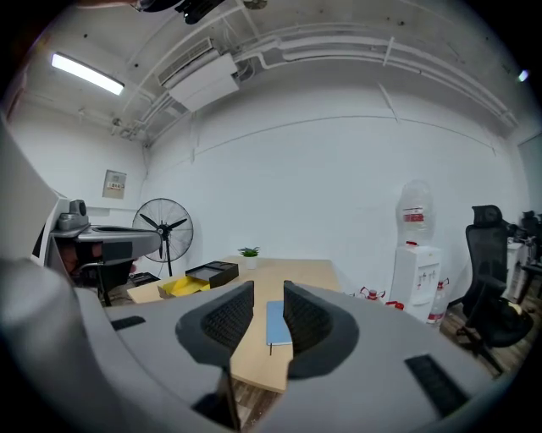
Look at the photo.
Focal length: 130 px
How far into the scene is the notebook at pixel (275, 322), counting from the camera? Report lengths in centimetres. Roughly 34.3 centimetres
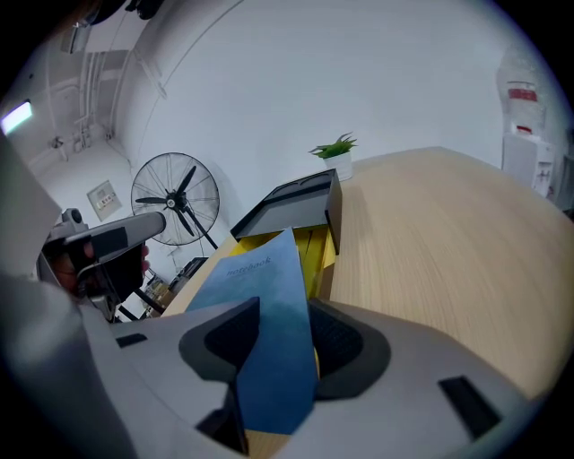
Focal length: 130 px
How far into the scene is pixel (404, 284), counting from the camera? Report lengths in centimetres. Roughly 12.1 centimetres
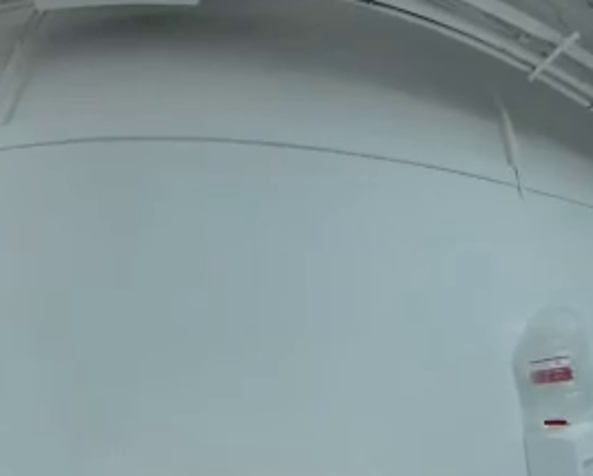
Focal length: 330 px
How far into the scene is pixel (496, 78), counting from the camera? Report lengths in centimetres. Roughly 199.9 centimetres
